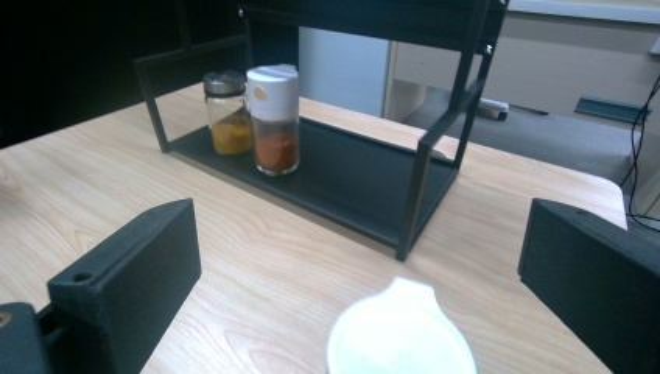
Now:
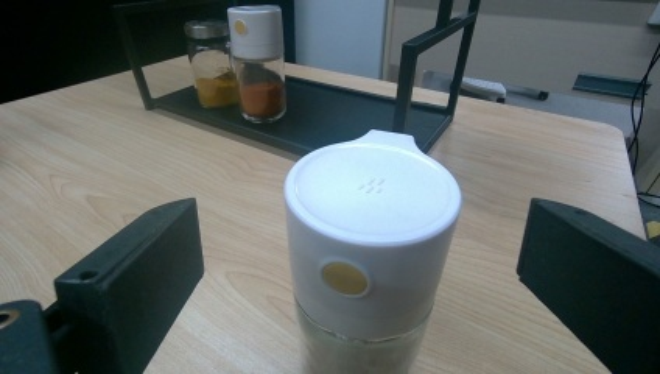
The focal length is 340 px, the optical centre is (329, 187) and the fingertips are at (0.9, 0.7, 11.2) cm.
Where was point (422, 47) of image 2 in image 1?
[434, 140]
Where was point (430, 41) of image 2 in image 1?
[441, 130]
